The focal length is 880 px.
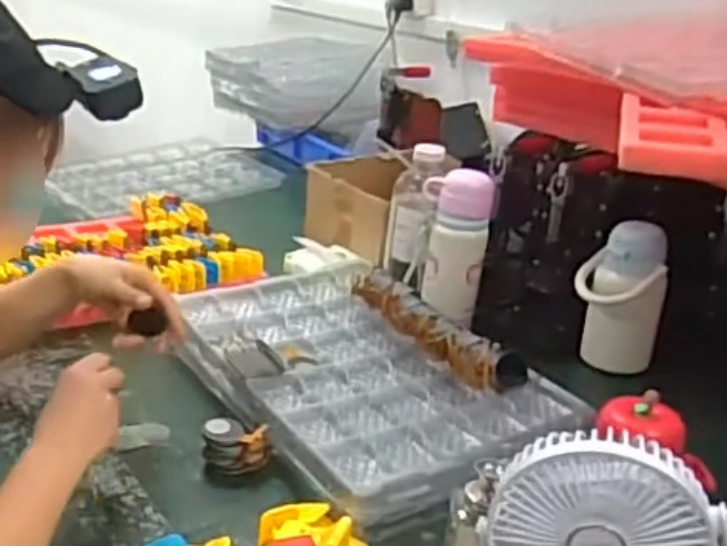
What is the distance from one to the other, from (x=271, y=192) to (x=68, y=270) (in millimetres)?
913

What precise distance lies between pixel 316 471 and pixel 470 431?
17.4 centimetres

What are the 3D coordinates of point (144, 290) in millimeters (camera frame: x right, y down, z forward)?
(-231, 19, 889)

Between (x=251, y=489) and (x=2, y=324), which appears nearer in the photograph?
(x=251, y=489)

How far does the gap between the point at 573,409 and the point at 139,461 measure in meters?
0.457

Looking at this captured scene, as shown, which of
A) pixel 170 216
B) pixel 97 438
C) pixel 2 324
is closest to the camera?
pixel 97 438

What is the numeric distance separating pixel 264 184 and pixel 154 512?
3.614ft

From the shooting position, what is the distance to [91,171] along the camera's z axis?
1765 millimetres

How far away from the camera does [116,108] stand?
0.741 metres

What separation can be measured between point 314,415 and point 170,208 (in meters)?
0.672

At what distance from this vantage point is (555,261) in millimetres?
1173

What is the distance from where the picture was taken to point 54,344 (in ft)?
3.629

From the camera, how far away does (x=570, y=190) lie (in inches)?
44.74

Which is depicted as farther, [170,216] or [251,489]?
[170,216]

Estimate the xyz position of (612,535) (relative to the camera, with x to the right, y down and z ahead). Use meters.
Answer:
(0.166, 0.181, 0.613)

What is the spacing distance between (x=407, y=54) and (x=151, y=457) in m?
1.350

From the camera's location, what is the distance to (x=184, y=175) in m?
1.789

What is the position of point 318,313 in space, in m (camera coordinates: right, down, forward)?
(-0.064, 0.054, 1.125)

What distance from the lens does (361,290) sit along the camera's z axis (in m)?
1.127

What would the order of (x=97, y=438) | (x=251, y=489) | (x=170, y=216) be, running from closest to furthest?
(x=97, y=438)
(x=251, y=489)
(x=170, y=216)

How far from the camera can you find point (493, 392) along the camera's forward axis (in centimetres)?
95.6

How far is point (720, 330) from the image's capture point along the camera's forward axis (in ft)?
3.638

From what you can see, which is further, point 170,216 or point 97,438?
point 170,216
